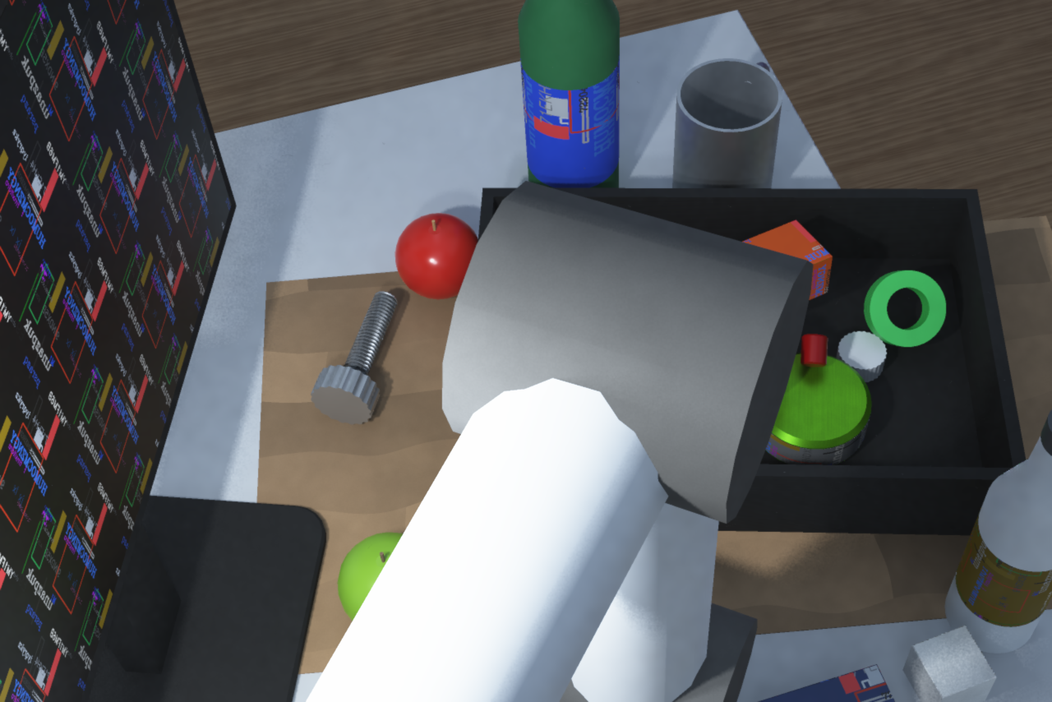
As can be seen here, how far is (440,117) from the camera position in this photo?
130.9 centimetres

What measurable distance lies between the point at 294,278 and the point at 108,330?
14.75 inches

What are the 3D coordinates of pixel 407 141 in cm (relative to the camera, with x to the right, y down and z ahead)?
(-10.4, -18.3, 129.3)

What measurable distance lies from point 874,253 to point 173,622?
23.93 inches

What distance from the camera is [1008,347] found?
1130 mm

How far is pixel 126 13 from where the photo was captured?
837mm

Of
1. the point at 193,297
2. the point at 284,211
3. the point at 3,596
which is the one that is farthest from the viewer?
the point at 284,211

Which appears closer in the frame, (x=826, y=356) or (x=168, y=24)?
(x=168, y=24)

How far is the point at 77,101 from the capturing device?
0.78 metres

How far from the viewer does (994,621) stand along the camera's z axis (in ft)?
3.11

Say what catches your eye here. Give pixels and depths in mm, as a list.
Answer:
- cap [863, 353]: 1108 mm

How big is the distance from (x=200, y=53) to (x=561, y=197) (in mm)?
2343

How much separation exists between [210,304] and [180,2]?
182.0cm

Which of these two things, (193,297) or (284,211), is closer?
(193,297)

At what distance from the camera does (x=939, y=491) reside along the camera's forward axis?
3.248 ft

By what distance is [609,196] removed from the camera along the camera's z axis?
114.1cm

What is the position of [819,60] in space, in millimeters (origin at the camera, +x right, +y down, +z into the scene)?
(532, -526, 2669)

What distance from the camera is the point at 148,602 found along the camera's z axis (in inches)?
37.73
